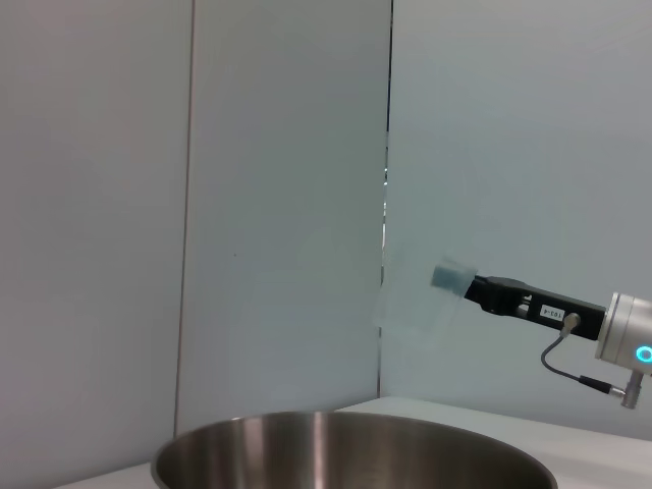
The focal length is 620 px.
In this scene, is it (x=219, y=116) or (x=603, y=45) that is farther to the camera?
(x=603, y=45)

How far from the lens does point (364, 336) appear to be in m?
0.915

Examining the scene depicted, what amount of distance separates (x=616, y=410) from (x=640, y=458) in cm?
10.6

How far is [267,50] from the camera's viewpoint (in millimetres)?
742

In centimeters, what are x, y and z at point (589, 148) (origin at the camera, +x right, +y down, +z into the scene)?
(34.6, -12.7, 80.2)

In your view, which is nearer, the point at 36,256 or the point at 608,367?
the point at 36,256

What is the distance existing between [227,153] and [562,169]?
17.27 inches

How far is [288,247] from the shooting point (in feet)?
2.559

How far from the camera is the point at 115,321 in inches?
23.00

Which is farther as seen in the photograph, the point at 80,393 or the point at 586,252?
the point at 586,252

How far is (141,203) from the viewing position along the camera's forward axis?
60.3 centimetres

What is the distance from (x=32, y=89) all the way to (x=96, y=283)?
0.574 feet

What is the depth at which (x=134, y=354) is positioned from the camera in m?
0.602

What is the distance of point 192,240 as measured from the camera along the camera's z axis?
2.148ft

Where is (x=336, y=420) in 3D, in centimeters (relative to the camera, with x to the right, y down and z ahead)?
(1.2, 12.4, 44.4)

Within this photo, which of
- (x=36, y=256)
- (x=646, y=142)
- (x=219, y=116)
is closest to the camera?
(x=36, y=256)

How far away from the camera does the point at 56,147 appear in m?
0.534

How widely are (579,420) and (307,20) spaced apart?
2.020 ft

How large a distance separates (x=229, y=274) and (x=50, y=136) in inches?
9.67

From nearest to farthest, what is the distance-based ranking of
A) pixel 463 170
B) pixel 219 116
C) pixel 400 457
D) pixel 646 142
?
1. pixel 400 457
2. pixel 219 116
3. pixel 646 142
4. pixel 463 170

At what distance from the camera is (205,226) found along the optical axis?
26.38 inches

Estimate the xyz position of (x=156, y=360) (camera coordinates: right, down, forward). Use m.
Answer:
(-0.162, 0.113, 0.622)

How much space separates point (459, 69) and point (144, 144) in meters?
0.501
